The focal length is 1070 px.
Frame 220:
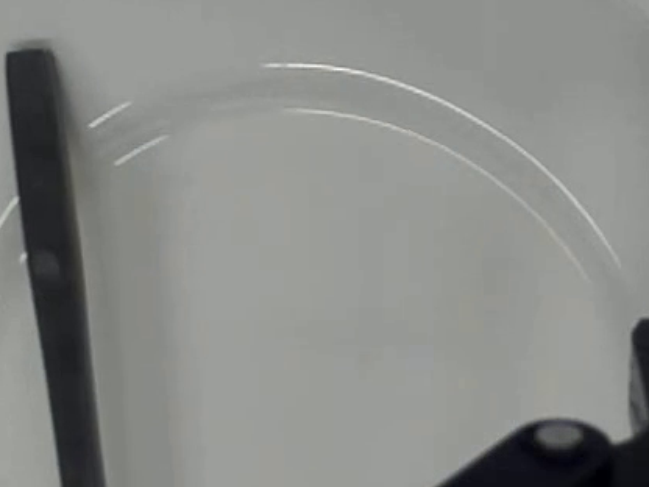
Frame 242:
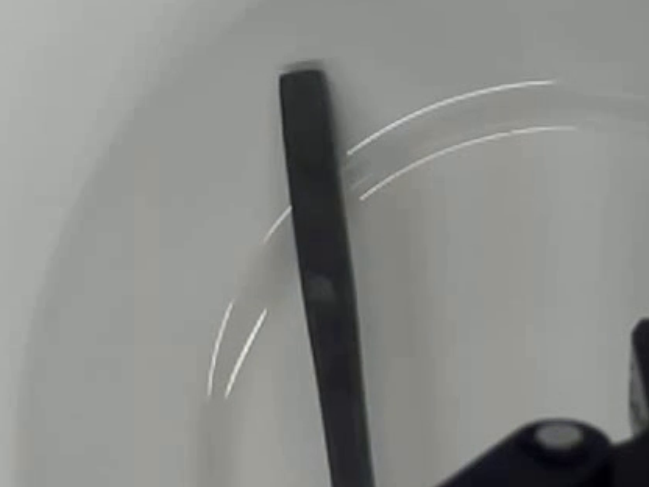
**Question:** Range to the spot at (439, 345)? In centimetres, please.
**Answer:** ~24.8 centimetres

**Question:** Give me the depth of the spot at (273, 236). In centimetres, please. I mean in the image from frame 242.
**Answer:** ~25.6 centimetres

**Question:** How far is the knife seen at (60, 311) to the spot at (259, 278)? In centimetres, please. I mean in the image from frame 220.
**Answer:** ~4.4 centimetres

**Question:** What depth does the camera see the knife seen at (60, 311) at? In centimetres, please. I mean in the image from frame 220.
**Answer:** ~25.7 centimetres

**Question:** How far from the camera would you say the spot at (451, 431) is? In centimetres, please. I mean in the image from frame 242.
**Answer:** ~24.8 centimetres

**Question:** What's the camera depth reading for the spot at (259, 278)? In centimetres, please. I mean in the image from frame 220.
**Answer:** ~26.0 centimetres

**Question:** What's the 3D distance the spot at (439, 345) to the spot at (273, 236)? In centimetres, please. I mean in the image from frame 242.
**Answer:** ~4.6 centimetres

